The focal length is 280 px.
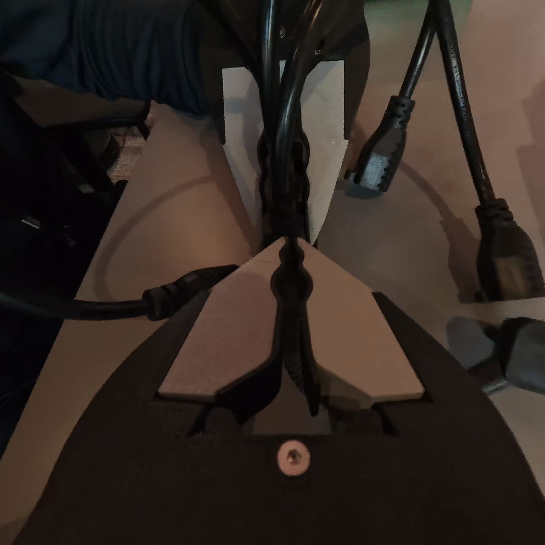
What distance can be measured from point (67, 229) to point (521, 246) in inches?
16.42

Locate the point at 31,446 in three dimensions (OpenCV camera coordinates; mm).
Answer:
(-144, 104, 183)

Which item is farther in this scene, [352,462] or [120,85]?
[120,85]

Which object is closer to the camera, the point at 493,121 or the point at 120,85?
the point at 493,121

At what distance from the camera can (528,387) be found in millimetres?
123

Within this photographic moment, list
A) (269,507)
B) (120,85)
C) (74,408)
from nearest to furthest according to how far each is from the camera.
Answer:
(269,507) → (74,408) → (120,85)

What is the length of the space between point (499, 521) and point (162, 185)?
281mm

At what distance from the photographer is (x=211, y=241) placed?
0.741 feet

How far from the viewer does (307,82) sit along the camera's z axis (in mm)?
151

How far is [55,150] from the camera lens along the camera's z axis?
0.37m

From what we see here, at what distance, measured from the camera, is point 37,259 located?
0.32 m

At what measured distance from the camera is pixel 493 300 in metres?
0.15

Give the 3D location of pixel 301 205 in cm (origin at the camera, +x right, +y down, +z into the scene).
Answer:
(1.8, -4.0, 16.5)

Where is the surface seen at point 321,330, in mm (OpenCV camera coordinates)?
(15, 17, 81)

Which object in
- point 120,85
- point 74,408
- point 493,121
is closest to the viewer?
point 74,408

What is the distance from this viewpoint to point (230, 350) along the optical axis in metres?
0.08

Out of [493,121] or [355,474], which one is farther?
[493,121]

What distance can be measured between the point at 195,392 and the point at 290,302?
119 mm

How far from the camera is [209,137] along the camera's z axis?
275mm

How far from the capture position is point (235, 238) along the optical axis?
0.22m

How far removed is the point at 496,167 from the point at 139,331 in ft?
0.99

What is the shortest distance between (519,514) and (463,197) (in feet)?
0.72

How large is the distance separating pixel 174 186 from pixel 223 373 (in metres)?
0.23
